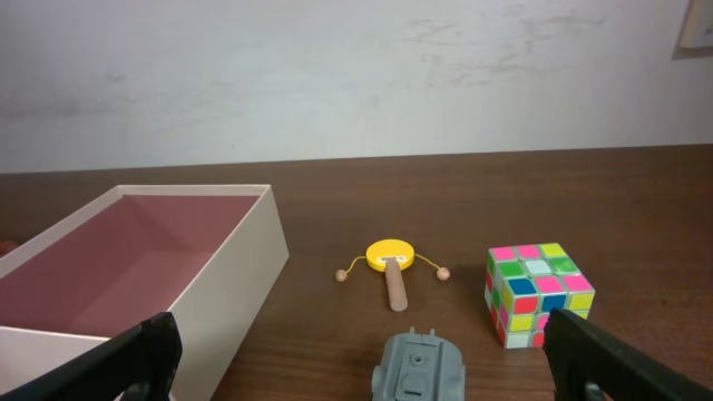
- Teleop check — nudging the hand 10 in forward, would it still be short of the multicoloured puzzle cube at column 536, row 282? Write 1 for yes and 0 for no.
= 0
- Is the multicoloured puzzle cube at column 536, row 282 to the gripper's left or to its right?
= right
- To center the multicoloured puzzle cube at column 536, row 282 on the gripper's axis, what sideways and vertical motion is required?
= 5.1 in right / 3.6 in down
